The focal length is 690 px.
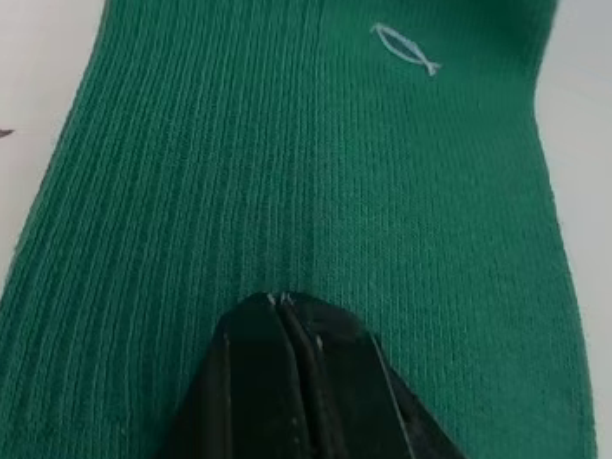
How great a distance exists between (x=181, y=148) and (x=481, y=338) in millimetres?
56

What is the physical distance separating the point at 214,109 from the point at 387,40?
0.041 metres

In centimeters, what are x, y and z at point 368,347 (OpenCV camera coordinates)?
(0.7, 1.3, 7.6)

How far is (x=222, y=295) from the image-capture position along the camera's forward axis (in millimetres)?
101

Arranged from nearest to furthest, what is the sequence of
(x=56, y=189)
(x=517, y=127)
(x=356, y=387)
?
(x=356, y=387), (x=56, y=189), (x=517, y=127)

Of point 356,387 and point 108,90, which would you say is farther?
point 108,90

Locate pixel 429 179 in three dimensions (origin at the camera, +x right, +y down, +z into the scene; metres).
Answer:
(0.021, -0.009, 0.122)

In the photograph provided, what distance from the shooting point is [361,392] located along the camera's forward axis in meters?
0.068

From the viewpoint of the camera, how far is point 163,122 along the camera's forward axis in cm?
10.7

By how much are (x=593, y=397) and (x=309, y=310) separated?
75 mm

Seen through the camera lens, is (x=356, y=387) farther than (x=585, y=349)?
No

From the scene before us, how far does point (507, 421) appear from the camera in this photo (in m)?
0.105

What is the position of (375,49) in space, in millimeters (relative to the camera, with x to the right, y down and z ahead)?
(13, -34, 131)

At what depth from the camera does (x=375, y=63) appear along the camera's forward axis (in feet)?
0.425

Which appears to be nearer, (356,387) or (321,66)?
(356,387)

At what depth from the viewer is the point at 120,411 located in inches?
3.29

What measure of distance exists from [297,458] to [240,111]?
6.4 centimetres

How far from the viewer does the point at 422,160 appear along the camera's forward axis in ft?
0.405

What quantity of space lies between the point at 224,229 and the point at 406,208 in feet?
0.102

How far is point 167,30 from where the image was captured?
0.378ft

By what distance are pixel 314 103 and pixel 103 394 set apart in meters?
0.061

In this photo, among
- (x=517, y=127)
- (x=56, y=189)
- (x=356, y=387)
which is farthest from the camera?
(x=517, y=127)

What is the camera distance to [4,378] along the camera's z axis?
7.9 cm
